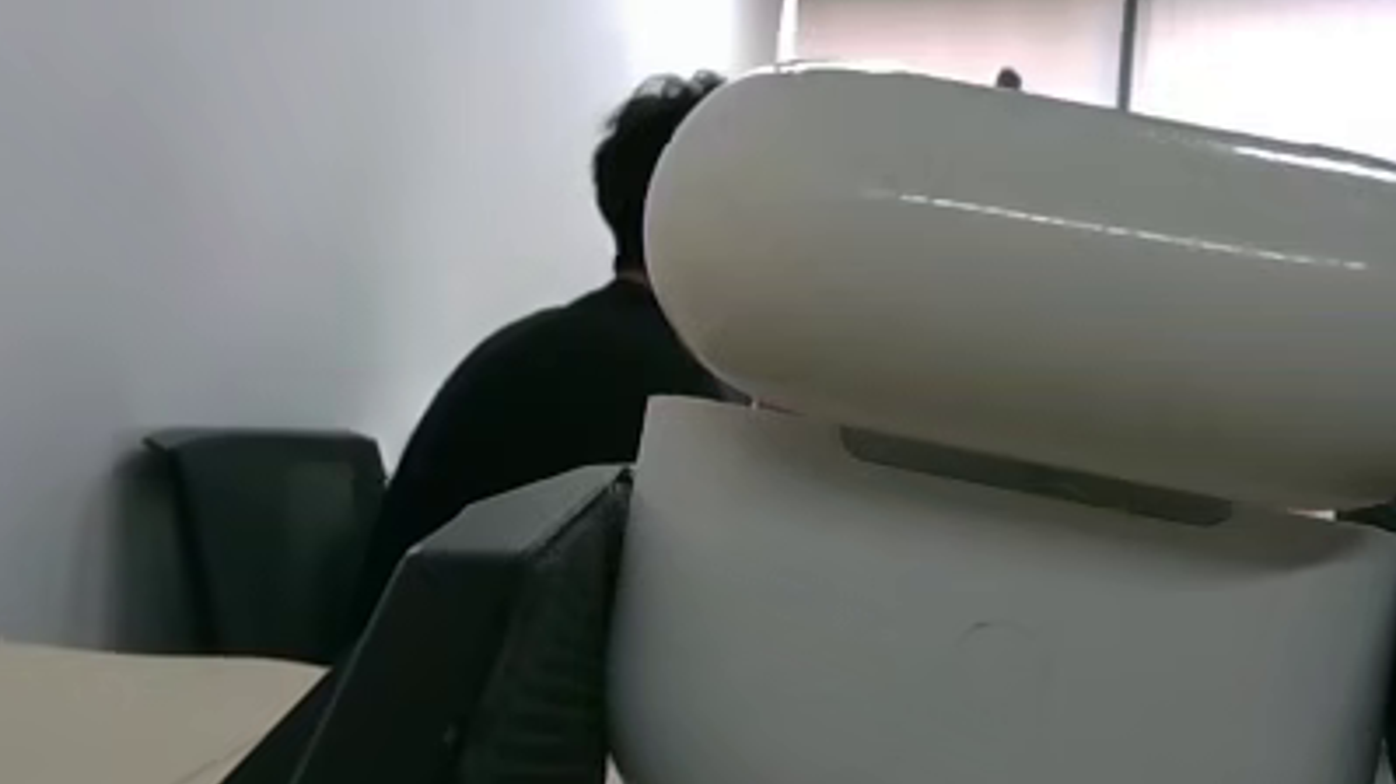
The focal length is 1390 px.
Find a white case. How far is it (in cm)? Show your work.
Pixel: (1030, 719)
Endpoints: (617, 622), (1373, 771)
Size in the image = sqrt((1373 - 617)^2 + (771 - 622)^2) = 771 px
True size: about 4.8 cm
Depth = focal length * true size / size in the image = 1390 * 4.8 / 771 = 8.7 cm
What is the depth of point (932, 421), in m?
0.081
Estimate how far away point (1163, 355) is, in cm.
7.5
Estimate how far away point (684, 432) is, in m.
0.088
